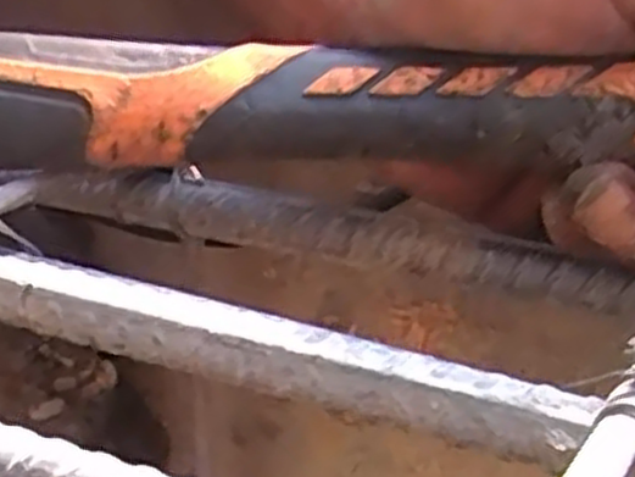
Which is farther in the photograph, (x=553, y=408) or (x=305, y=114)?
(x=305, y=114)

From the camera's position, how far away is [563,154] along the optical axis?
201 mm

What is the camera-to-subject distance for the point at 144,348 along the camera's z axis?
193 millimetres

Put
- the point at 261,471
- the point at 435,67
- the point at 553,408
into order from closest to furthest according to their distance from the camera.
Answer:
the point at 553,408, the point at 435,67, the point at 261,471

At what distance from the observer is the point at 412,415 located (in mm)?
172

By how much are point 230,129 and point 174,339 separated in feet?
0.175

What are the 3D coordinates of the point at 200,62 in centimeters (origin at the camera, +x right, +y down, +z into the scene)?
(-2.7, -4.0, 22.3)

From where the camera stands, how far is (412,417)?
6.77 inches

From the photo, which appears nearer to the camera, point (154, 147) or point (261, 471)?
point (154, 147)

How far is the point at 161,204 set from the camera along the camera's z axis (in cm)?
27.0

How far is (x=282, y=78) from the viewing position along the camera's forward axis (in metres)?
0.219

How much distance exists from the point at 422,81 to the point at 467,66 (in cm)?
1.0

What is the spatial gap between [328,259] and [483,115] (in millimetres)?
68

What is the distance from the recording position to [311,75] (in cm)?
21.9

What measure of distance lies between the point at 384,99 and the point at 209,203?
0.235 feet

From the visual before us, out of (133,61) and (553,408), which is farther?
(133,61)

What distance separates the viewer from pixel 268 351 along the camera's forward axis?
0.183 meters

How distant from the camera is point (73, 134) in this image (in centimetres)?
22.7

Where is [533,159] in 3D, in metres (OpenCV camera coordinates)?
(0.047, -0.017, 0.207)

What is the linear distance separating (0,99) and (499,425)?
0.450ft

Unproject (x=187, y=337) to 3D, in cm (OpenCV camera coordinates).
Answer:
(-2.6, 2.0, 18.9)

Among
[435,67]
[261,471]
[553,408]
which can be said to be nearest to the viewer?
[553,408]
